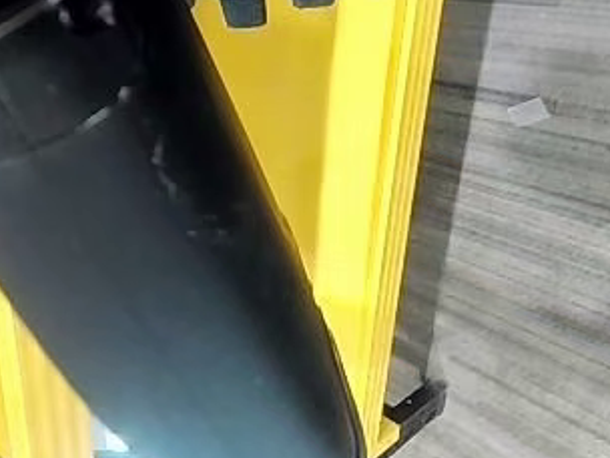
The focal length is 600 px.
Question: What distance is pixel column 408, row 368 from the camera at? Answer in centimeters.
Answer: around 99.4 cm

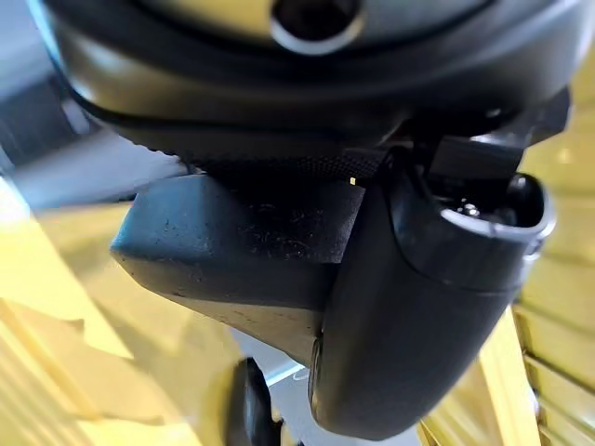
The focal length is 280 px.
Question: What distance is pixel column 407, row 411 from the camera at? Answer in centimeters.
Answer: around 8.2 cm

